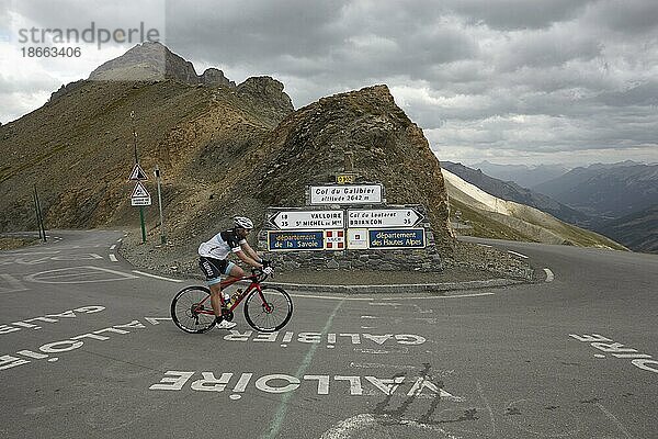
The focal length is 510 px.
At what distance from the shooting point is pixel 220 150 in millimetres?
42531

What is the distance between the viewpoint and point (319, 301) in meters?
10.3

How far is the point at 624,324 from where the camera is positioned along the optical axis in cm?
849

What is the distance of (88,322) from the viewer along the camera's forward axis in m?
8.34

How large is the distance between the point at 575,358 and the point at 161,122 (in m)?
53.1

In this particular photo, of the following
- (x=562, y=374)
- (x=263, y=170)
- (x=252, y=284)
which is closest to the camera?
(x=562, y=374)

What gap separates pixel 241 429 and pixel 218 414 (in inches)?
15.5

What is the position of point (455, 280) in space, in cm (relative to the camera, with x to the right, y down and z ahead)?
(306, 147, 1237)

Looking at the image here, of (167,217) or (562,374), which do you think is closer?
(562,374)

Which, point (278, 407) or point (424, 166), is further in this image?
point (424, 166)

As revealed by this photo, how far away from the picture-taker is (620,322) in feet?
28.4

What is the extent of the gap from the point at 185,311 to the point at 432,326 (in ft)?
12.7

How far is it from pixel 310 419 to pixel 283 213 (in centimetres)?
908

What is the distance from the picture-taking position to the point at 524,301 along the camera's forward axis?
1050 cm

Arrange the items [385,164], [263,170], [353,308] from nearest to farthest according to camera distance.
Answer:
[353,308], [385,164], [263,170]

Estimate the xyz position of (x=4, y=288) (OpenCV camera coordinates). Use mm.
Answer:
(-7749, 1639, 12258)

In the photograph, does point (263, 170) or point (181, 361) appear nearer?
point (181, 361)

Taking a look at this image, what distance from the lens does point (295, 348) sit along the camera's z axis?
22.5 feet

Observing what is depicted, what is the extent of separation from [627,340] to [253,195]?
14.1 meters

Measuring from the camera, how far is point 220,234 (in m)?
7.52

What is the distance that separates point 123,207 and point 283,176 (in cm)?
2829

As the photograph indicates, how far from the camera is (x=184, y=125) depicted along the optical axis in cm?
4706

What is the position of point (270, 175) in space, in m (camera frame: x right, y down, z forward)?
(-2.26, -1.71, 19.70)
